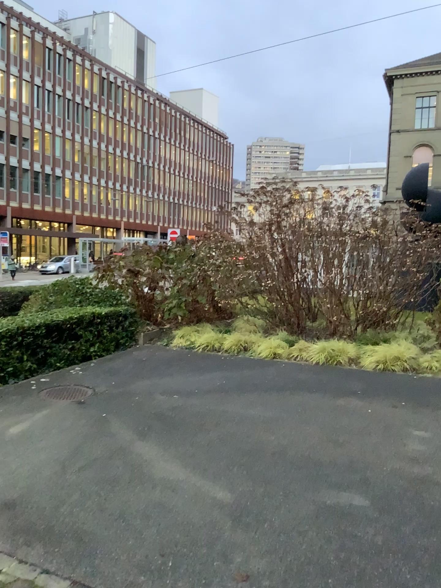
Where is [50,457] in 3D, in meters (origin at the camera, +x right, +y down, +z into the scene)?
(-1.36, 1.37, 3.94)

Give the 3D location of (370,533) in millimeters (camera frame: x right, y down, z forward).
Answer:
(888, 1450, 2889)

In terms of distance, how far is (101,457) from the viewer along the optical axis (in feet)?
12.9

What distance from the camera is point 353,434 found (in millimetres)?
4496

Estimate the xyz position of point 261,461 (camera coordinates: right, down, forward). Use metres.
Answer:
(0.34, 1.39, 3.89)

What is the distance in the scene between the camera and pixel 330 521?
3.00 meters

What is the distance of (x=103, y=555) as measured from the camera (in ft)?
8.57

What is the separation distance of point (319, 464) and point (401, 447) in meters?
0.85

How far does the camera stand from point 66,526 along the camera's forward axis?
9.53ft

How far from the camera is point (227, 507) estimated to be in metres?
3.16

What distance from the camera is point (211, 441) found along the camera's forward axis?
4332 millimetres

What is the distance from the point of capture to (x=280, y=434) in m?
4.50

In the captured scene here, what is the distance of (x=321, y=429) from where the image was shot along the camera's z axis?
4.61 metres

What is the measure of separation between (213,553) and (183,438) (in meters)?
1.75
